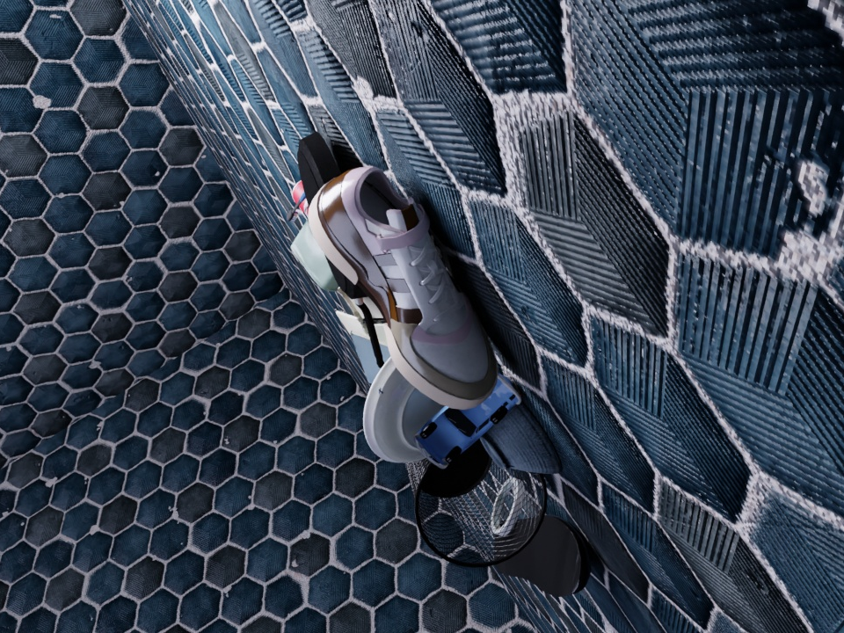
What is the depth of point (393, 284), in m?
0.799
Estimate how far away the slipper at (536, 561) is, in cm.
120.3
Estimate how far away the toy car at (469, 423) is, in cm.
97.1
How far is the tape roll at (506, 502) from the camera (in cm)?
127.8
